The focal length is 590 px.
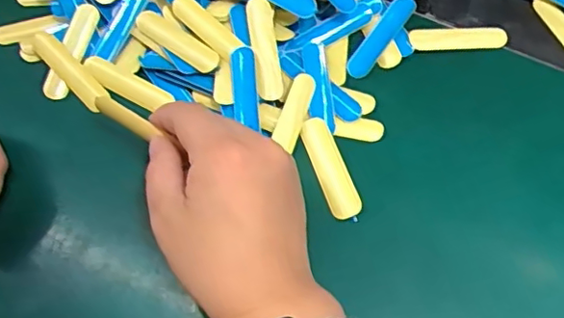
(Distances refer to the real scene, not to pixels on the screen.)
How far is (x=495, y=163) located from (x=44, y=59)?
278 millimetres

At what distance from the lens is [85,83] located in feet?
1.192

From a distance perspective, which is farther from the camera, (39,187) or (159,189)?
(39,187)

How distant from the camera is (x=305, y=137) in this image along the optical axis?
34.7cm

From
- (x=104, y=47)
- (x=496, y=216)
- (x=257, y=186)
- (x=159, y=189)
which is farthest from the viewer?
(x=104, y=47)

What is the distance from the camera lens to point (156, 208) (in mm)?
267

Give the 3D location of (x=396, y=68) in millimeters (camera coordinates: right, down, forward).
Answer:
(71, -56, 368)

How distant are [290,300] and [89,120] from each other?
17.7 centimetres

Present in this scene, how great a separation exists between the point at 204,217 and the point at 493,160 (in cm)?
18.4

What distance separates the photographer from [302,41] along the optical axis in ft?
1.206

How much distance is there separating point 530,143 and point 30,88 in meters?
0.302

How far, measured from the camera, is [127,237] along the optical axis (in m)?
0.334

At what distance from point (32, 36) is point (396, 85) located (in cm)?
22.8

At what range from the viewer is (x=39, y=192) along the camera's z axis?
0.344m

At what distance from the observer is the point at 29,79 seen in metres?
0.366

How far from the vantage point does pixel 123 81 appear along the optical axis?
362mm

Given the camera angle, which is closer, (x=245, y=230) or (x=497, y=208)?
(x=245, y=230)

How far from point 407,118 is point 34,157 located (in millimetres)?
222

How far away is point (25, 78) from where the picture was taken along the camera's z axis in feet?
1.200

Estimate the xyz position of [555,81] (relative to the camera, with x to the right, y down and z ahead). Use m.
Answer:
(0.170, -0.048, 0.369)

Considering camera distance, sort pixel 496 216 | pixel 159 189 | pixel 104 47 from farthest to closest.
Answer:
pixel 104 47 → pixel 496 216 → pixel 159 189

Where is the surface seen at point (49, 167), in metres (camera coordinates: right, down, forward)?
(-0.136, 0.005, 0.347)

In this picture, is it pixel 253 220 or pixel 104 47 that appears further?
pixel 104 47
